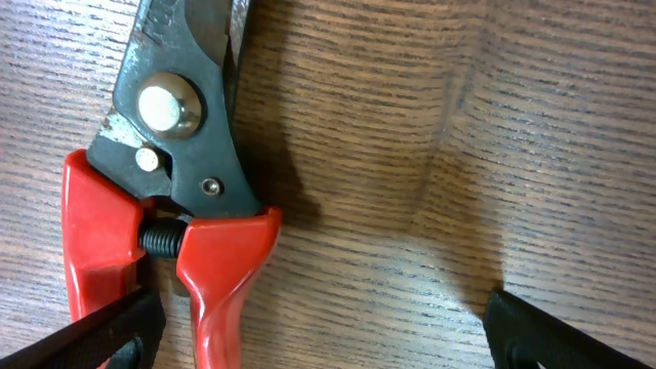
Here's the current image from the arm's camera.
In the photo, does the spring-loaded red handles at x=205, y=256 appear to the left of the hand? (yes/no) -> Yes
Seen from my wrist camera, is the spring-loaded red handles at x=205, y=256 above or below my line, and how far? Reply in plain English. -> The vertical component of the spring-loaded red handles at x=205, y=256's offset from the gripper axis, in the wrist image, is 0.023 m up.
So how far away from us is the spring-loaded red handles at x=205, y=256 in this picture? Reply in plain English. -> From the look of it, the spring-loaded red handles at x=205, y=256 are 0.078 m from the camera.
